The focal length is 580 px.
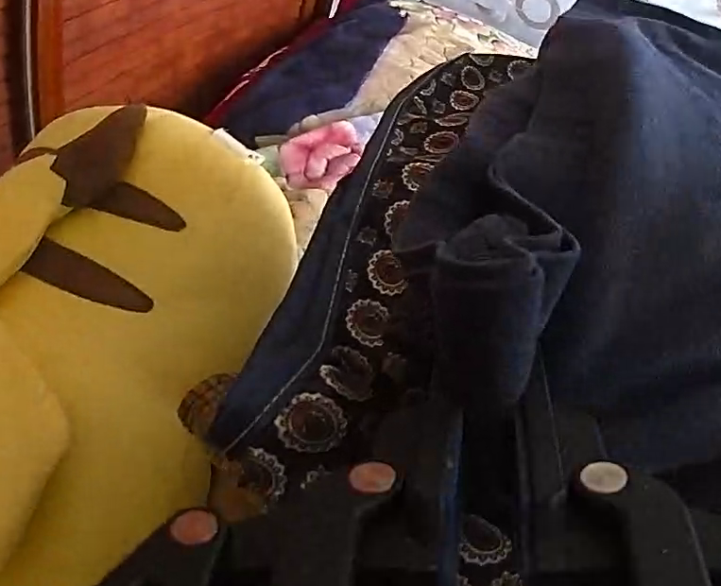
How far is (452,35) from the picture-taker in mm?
1069

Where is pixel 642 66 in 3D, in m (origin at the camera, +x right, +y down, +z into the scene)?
(0.101, -0.082, 0.182)

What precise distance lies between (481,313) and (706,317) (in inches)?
2.54

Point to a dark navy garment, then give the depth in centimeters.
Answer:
[647,210], 13.7 centimeters

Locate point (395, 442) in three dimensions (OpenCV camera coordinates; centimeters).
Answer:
(0.5, 2.5, 9.4)

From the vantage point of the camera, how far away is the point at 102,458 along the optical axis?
268mm

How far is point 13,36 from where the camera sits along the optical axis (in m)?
0.450

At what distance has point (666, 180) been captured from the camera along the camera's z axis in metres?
0.145

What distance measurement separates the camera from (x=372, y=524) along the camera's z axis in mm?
77

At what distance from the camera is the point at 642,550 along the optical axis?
0.198 ft

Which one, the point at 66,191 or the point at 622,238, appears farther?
the point at 66,191

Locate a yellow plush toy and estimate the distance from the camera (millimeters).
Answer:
(24, 342), 264 millimeters

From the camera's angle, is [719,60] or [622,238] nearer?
[622,238]

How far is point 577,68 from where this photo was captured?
186mm

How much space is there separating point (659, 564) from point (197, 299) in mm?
324

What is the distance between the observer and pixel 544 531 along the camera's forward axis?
0.239 feet

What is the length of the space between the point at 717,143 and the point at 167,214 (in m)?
0.310

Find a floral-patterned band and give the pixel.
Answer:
(393,240)

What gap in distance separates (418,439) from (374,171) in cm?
11.8

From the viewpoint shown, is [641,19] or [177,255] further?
[177,255]
